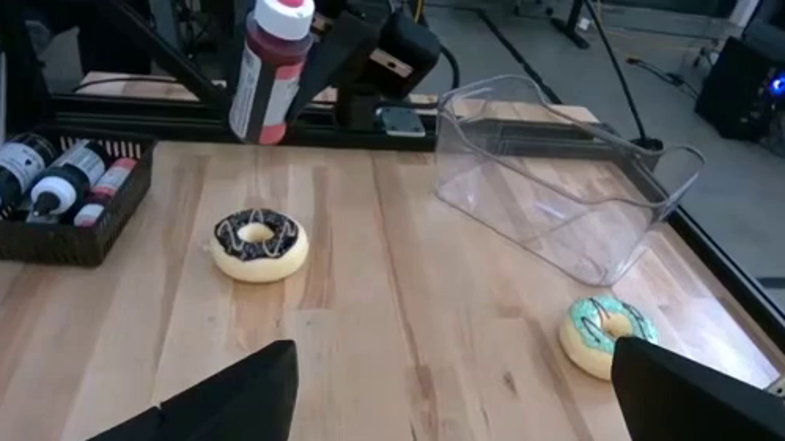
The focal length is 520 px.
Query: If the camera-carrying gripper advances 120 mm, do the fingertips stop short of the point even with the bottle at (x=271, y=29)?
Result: yes
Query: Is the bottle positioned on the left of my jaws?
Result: yes
